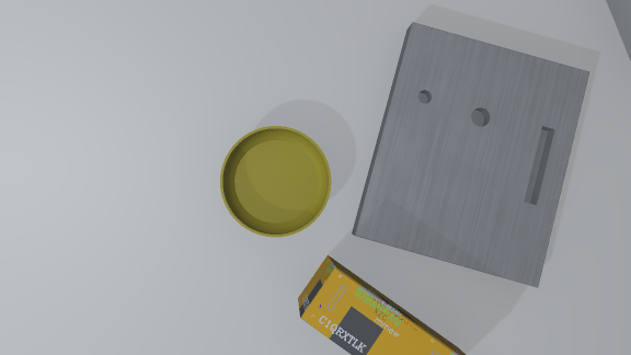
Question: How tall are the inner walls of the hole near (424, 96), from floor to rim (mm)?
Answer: 8

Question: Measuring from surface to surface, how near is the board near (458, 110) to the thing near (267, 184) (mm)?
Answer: 22

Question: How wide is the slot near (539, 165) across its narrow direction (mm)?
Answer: 8

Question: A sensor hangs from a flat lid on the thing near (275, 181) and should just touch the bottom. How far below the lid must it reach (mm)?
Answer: 13

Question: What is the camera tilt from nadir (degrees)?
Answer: 4

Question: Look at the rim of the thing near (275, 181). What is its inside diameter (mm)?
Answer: 65

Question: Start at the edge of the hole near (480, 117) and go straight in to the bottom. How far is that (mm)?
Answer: 8

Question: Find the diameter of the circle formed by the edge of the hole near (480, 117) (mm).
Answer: 12

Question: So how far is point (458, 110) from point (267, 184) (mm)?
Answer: 128

